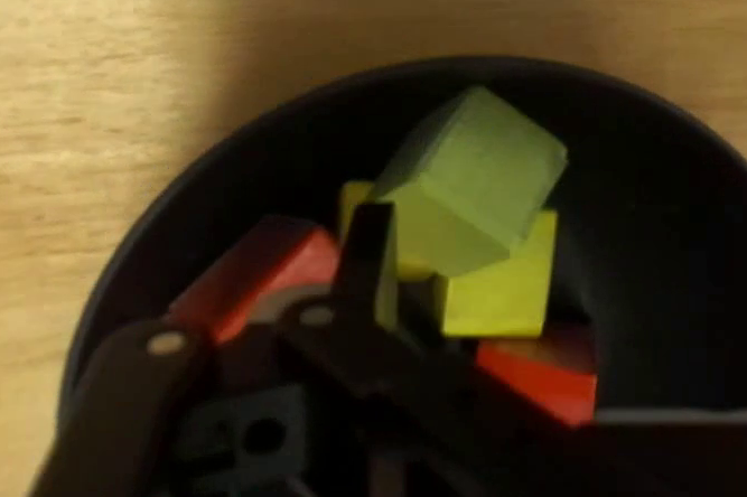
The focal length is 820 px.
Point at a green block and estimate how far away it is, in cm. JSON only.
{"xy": [476, 167], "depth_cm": 18.1}
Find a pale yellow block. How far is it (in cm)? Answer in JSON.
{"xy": [416, 273], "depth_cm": 21.4}
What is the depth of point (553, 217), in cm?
21.7
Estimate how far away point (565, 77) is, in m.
0.169
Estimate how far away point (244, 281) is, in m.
0.190
